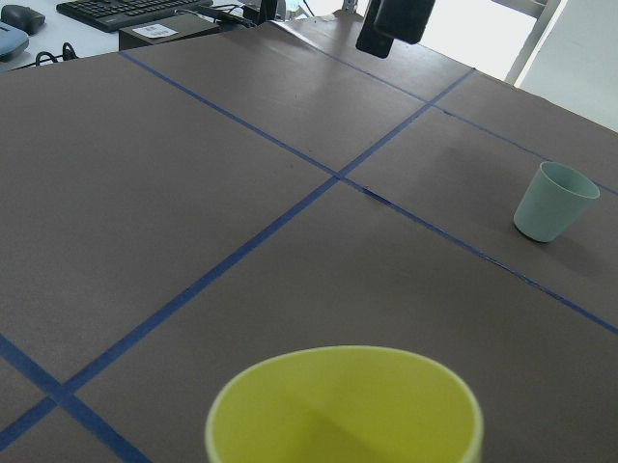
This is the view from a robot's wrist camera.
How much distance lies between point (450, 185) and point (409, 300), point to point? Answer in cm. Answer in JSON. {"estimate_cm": 26.5}
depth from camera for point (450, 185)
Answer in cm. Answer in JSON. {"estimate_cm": 64.0}
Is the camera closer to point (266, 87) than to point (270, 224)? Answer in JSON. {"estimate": false}
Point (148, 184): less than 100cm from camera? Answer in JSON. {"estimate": true}
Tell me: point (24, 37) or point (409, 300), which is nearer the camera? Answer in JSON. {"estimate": "point (409, 300)"}
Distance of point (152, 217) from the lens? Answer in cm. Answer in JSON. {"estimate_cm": 42.7}
